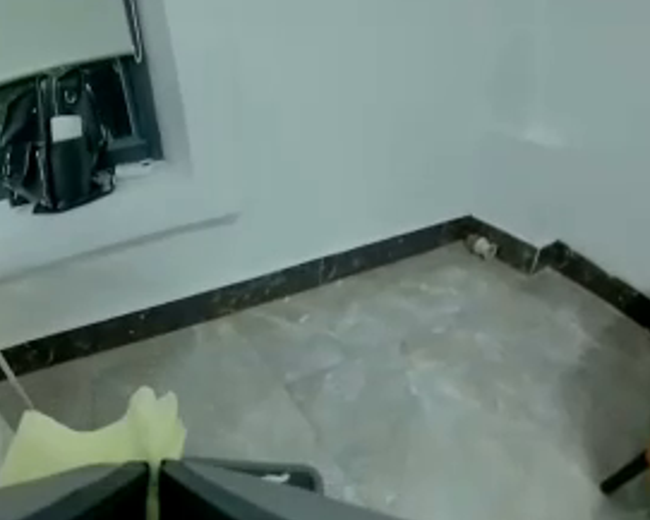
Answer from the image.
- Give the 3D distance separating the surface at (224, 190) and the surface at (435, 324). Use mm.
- 614 mm
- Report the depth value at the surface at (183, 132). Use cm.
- 68.2 cm
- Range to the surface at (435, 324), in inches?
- 38.2 in
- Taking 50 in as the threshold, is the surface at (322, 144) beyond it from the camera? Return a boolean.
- false
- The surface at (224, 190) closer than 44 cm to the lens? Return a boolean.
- false
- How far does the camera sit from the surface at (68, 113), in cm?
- 56.3 cm
